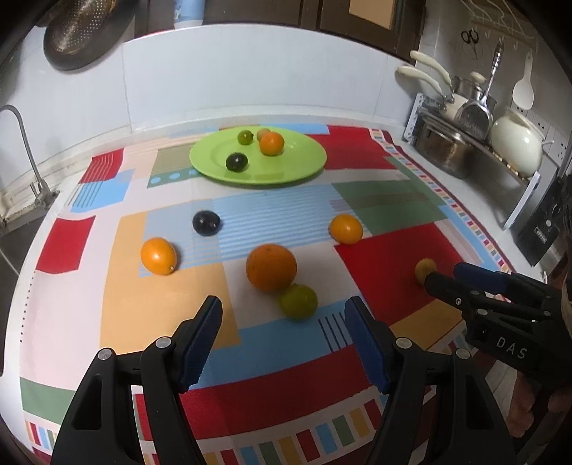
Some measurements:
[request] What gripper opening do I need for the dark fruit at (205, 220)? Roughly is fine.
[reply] 0.03 m
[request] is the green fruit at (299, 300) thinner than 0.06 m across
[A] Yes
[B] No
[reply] A
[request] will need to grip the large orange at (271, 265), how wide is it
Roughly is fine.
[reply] 0.04 m
